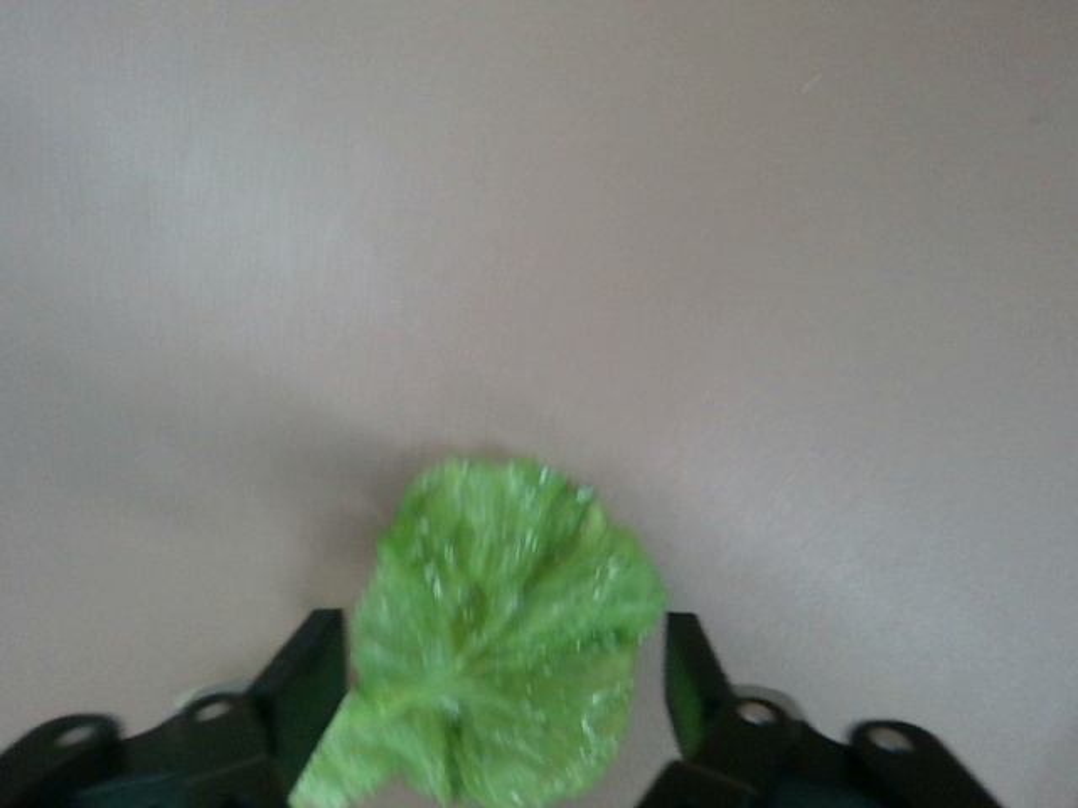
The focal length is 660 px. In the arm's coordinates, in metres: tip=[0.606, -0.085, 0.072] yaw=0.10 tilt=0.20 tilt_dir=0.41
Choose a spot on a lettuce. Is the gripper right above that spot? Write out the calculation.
Lettuce: pixel (511, 605)
Where the gripper would land: (478, 582)
Gap right in the image: about 0.011 m
Gap up in the image: about -0.009 m
Image right, in the arm's axes = (cos(yaw), sin(yaw)) = (cos(0.10), sin(0.10)) = (0.995, 0.100)
Image up, in the arm's axes = (-sin(yaw), cos(yaw)) = (-0.100, 0.995)
Move = gap right * image right + gap up * image up = 0.011 * (0.995, 0.100) + (-0.009) * (-0.100, 0.995) = (0.012, -0.008) m
Goal = tip + move = (0.606, -0.085) + (0.012, -0.008) = (0.618, -0.093) m
Distance to move = sqrt(0.012^2 + (-0.008)^2) = 0.014 m
Lined up (within 0.02 m)? 0.014 < 0.02, so yes
